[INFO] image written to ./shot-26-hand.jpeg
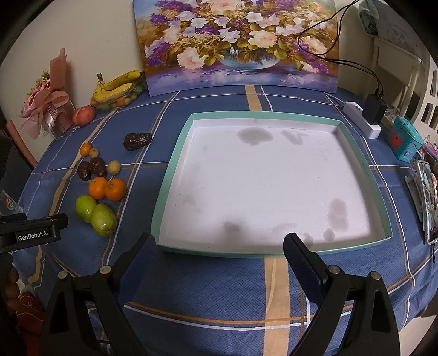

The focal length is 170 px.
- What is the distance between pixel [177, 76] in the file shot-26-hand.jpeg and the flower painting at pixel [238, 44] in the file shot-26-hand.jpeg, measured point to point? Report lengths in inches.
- approximately 7.9 inches
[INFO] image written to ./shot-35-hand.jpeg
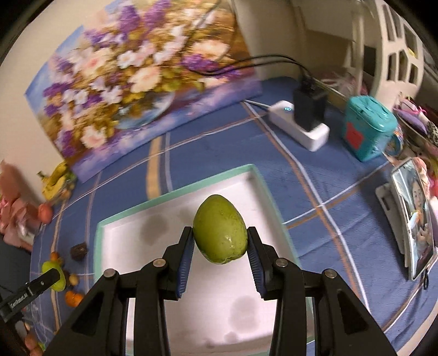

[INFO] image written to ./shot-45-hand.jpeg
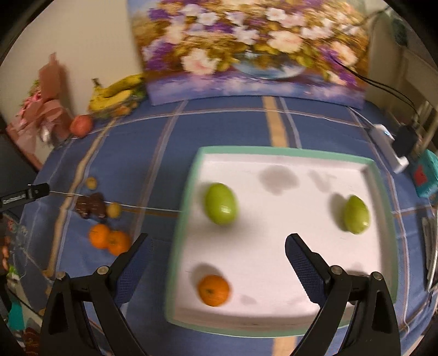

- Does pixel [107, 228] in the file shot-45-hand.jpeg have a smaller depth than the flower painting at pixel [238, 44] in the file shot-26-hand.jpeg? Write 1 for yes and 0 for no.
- 1
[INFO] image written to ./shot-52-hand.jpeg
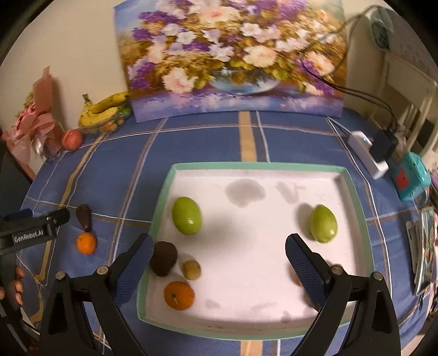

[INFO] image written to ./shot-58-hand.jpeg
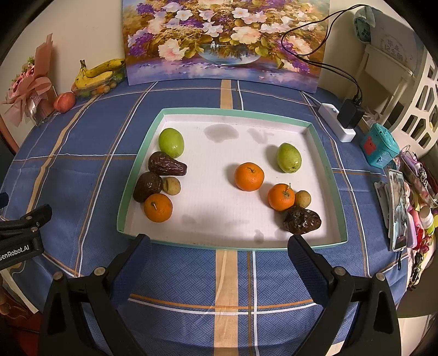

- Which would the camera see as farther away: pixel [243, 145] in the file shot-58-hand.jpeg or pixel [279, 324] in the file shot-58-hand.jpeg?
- pixel [243, 145] in the file shot-58-hand.jpeg
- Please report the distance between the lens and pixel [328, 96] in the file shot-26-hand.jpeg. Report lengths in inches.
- approximately 14.2 inches
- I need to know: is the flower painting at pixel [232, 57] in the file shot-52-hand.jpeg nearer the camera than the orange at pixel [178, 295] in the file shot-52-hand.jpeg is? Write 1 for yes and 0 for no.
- 0
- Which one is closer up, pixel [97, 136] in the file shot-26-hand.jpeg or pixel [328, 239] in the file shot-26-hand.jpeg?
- pixel [328, 239] in the file shot-26-hand.jpeg
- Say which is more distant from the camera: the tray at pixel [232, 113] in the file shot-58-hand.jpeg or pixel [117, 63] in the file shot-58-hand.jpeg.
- pixel [117, 63] in the file shot-58-hand.jpeg
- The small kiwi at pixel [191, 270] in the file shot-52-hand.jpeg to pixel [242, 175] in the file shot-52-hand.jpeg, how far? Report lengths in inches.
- approximately 6.4 inches
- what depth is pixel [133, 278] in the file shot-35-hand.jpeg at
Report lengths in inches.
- approximately 2.7 inches
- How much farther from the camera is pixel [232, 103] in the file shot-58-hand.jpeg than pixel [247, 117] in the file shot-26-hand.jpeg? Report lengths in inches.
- 2.0 inches
